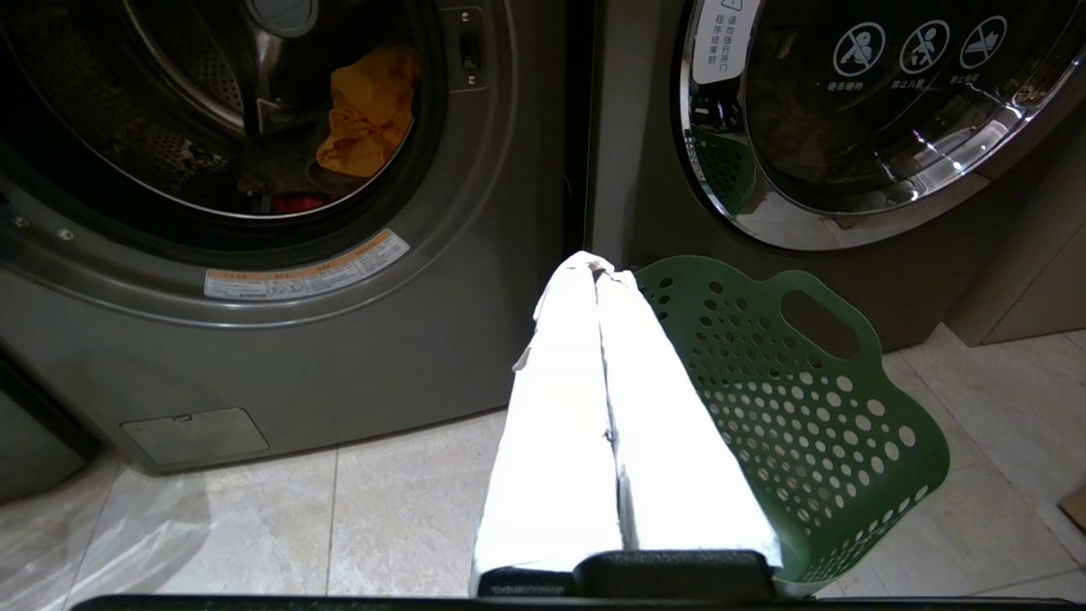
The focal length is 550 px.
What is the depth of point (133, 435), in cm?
73.2
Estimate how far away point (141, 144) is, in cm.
78.3
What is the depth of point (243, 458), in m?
0.81
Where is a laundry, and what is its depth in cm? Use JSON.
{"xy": [366, 109], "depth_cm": 76.9}
